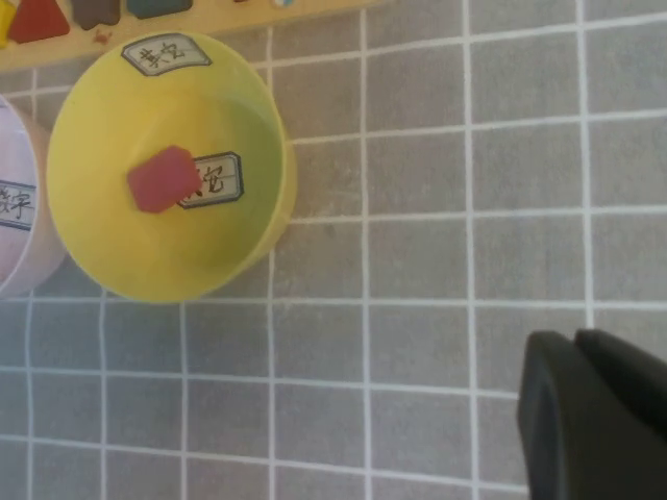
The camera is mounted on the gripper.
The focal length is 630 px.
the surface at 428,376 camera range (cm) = 28.4
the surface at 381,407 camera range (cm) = 29.1
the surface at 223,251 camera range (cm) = 31.7
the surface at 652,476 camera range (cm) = 6.7
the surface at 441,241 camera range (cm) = 28.5
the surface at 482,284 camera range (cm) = 27.9
